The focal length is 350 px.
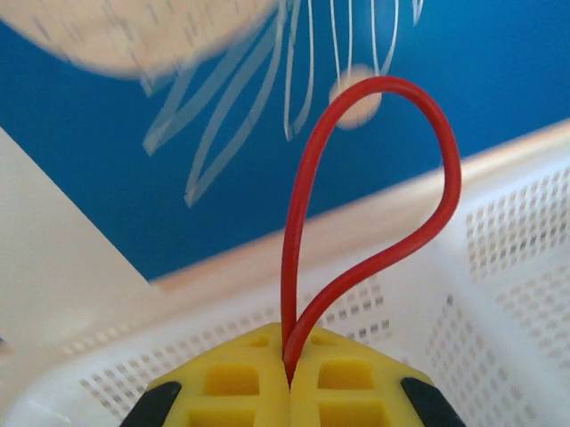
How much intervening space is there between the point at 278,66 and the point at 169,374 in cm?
17.2

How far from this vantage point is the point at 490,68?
0.230m

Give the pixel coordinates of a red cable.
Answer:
(449, 178)

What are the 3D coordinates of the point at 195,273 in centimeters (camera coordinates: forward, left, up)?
(28.3, 7.3, -4.9)

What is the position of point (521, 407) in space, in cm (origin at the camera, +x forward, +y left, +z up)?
(18.7, -12.7, -10.5)

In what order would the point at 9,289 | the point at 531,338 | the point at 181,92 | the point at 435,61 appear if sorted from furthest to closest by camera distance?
the point at 531,338 > the point at 9,289 > the point at 435,61 > the point at 181,92

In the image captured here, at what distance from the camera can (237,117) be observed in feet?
0.685

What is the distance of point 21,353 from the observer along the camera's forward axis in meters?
0.290

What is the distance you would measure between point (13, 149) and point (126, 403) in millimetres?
222

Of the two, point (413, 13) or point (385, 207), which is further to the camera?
point (385, 207)

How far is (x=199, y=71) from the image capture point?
0.611 ft

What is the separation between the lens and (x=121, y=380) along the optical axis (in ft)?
0.914

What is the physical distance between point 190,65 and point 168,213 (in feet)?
0.331

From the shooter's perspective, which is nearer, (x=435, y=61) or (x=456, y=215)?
(x=435, y=61)

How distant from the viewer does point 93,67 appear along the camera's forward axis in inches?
6.76

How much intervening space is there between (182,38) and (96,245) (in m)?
0.151

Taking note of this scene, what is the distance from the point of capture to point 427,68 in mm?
218

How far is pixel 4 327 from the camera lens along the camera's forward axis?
26.7 centimetres
